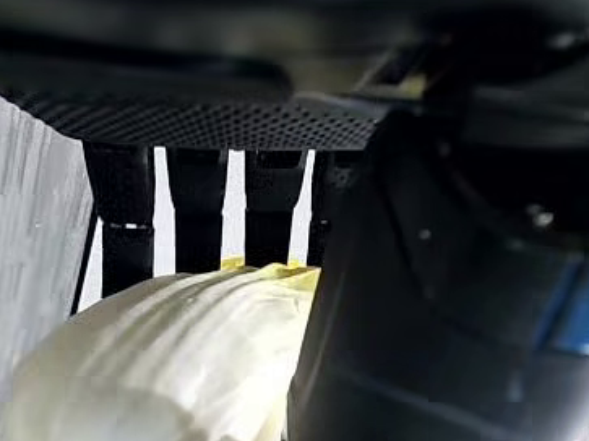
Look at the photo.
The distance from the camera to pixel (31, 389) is 87 mm.
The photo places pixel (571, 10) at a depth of 51 mm.
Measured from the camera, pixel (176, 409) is 87 mm away.
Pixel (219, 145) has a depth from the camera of 90 mm.
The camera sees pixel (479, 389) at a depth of 51 mm.
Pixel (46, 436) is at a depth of 82 mm.
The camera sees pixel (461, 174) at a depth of 49 mm.
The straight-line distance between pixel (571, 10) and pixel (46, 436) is 97 mm.
